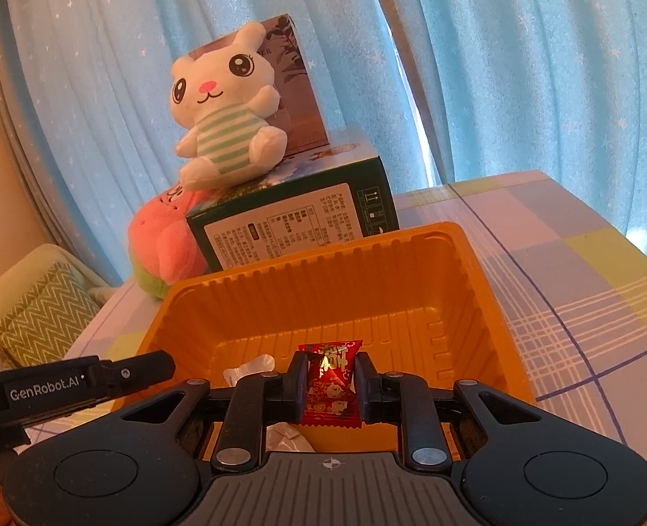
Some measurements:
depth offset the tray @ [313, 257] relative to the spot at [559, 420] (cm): 21.7
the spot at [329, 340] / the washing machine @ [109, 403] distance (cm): not in this picture
